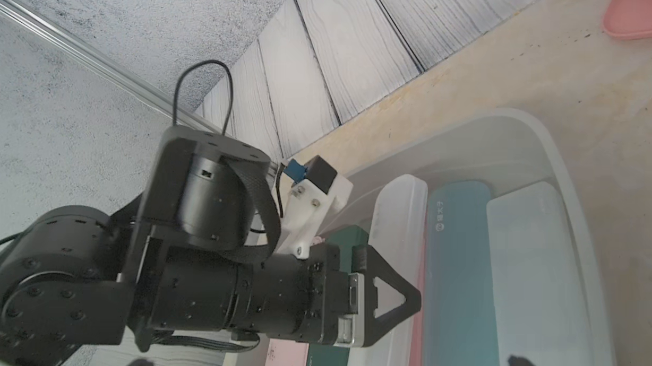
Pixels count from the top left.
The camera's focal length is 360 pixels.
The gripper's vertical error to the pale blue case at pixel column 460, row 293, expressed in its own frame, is 0.18 metres down.
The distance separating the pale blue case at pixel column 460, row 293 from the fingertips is 0.30 metres.
